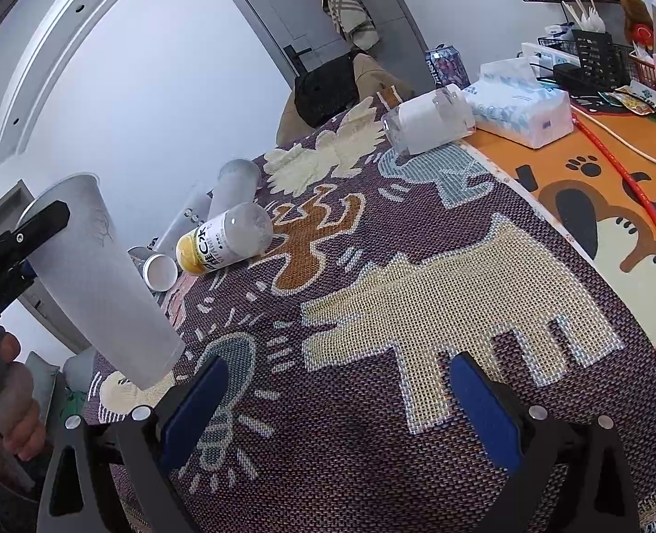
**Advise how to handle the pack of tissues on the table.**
Grip the sides gently without crushing it.

**Can you tell me which is farther away, the cloth at pixel (430, 327) or the yellow-labelled bottle at pixel (226, 245)? Answer in JSON.**
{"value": "yellow-labelled bottle"}

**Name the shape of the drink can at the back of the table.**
Cylindrical.

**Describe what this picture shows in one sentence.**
A robot gripper is over a table covered with a dark woven cloth patterned with animals and plants, with bottles, cups, a tissue pack and a can around the far edges, while another gripper at the left holds a translucent cup.

